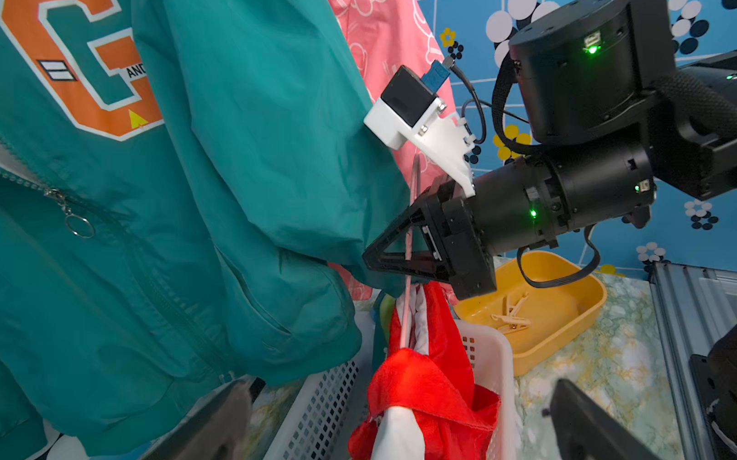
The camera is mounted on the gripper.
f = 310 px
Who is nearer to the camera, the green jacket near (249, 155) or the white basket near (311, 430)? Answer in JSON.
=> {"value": "green jacket"}
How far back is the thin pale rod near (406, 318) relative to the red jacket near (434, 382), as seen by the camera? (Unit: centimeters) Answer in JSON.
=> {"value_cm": 6.1}
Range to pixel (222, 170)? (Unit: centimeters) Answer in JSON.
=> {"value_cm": 23.1}
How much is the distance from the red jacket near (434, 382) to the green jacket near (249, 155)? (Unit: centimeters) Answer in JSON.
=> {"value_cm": 20.1}
